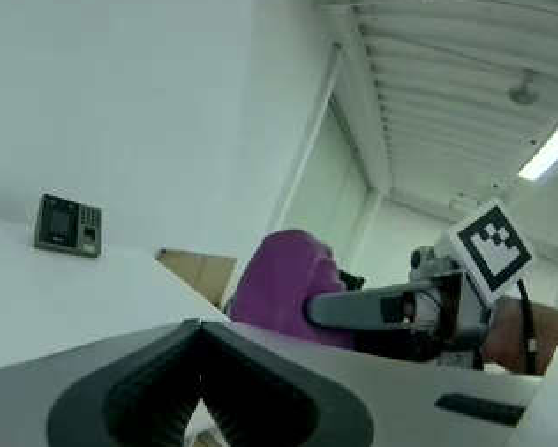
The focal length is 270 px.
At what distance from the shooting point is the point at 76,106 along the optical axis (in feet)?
1.867

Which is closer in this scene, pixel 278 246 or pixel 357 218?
pixel 278 246

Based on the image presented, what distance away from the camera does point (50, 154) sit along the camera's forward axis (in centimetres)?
54.7

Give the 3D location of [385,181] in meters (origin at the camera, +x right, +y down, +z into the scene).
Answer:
(2.146, -0.806, 5.397)

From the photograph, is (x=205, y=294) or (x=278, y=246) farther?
(x=205, y=294)

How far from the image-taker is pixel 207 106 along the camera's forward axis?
103.7 cm

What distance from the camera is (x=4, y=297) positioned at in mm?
243

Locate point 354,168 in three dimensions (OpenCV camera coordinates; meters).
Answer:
(1.168, -0.818, 4.160)

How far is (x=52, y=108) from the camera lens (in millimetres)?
508

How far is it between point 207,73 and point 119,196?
62.5cm

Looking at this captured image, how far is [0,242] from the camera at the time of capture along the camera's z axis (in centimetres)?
34.1

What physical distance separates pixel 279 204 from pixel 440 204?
489.8 centimetres

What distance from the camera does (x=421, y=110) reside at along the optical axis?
2827 millimetres

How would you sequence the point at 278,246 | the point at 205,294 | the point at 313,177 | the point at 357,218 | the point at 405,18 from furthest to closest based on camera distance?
the point at 357,218 > the point at 313,177 > the point at 405,18 > the point at 205,294 > the point at 278,246

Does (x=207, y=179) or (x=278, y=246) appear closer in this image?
(x=278, y=246)

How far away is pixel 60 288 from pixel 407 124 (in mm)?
3770

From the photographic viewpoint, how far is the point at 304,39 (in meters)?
1.554

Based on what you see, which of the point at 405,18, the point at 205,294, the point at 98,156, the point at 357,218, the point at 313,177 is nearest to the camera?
the point at 98,156

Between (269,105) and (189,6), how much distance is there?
2.392 ft

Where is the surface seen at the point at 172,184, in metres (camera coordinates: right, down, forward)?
(-0.429, -0.158, 1.014)

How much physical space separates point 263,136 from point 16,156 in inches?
48.80

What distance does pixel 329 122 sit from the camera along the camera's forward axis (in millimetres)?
2715

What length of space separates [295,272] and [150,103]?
33.25 inches
